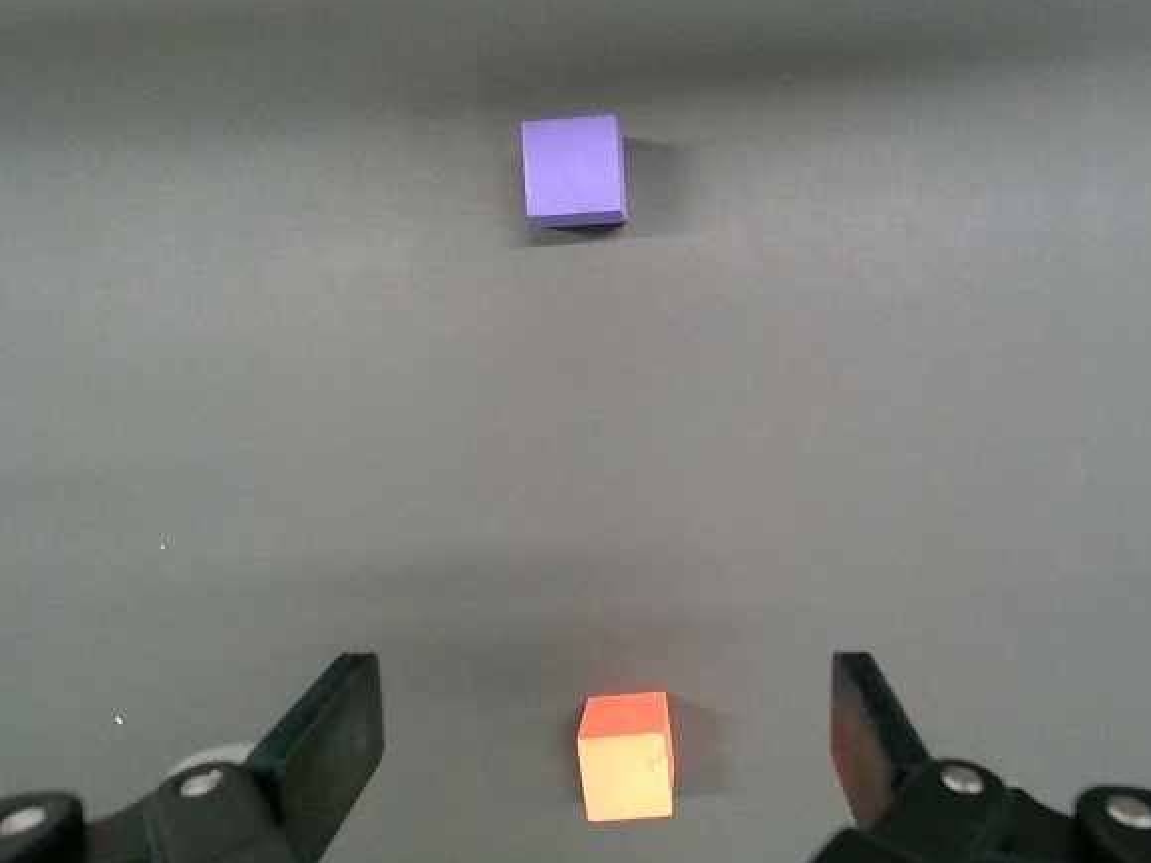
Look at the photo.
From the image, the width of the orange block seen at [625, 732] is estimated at 6 centimetres.
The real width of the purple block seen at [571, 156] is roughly 6 centimetres.
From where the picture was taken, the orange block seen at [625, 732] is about 54 centimetres away.
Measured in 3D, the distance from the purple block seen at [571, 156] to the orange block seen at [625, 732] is 39 centimetres.
